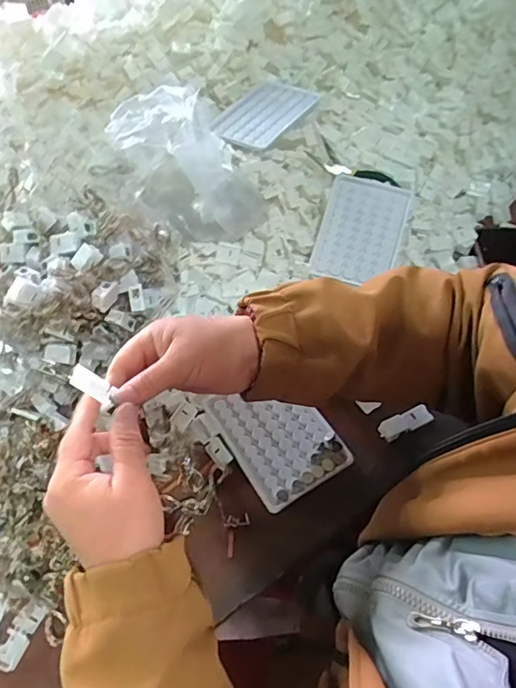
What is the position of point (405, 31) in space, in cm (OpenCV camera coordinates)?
(24.0, -50.8, 81.2)

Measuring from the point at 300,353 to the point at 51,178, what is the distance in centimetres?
42.3

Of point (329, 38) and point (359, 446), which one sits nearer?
point (359, 446)

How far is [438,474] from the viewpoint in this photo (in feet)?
1.183

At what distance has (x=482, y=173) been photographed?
722mm

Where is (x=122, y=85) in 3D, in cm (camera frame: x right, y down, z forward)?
(-17.4, -33.3, 64.5)

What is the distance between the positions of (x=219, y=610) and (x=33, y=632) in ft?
0.501

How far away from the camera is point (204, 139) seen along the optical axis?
52.2cm

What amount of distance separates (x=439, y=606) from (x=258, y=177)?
494mm

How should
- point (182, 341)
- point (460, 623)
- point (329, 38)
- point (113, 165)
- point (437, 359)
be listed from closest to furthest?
point (460, 623), point (182, 341), point (437, 359), point (113, 165), point (329, 38)

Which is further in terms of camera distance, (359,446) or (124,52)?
(124,52)

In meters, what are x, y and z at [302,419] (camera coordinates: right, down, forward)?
(0.045, 0.075, 0.498)

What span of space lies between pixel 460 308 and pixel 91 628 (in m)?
0.343

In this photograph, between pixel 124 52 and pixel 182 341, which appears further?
pixel 124 52

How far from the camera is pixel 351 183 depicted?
24.60 inches

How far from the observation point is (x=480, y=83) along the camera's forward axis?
2.678ft

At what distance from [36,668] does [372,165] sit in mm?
643

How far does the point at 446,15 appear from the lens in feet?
2.867

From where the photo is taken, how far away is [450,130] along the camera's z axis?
0.733 metres

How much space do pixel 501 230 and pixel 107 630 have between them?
0.652 metres

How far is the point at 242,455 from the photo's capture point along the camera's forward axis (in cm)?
48.2

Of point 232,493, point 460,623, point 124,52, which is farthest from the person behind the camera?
point 124,52

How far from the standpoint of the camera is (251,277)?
0.587 meters
